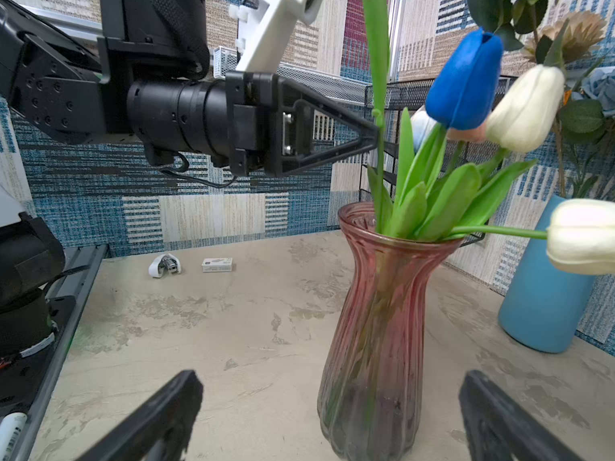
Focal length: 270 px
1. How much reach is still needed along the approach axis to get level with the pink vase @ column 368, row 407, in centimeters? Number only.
8.6
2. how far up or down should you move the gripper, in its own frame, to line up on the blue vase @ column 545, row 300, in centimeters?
17.1 down
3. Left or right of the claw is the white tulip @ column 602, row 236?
right
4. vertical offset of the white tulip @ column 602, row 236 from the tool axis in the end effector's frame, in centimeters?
2.9 up
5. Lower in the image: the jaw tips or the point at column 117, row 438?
the point at column 117, row 438
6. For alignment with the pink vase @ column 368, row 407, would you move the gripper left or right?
right
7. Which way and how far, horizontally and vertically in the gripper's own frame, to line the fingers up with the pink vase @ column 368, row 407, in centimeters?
3.5 right, 14.5 down
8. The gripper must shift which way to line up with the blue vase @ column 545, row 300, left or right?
right
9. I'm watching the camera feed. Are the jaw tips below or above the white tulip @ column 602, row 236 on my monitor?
below
